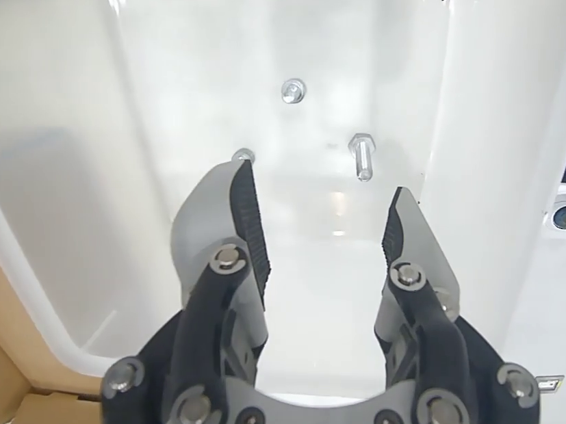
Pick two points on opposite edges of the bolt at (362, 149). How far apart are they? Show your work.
Real size ≈ 2.7 cm
Edge pixels: (358, 133), (371, 178)
Apparent size = √((371 - 358)² + (178 - 133)²) = 47 px
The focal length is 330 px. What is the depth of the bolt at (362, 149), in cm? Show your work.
Depth = focal length × real size / apparent size = 330 × 2.7 / 47 = 19.0 cm
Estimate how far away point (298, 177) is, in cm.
20.4
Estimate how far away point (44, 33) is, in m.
0.175
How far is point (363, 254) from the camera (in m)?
0.229
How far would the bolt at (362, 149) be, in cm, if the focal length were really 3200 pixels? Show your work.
Depth = focal length × real size / apparent size = 3200 × 2.7 / 47 = 183.8 cm
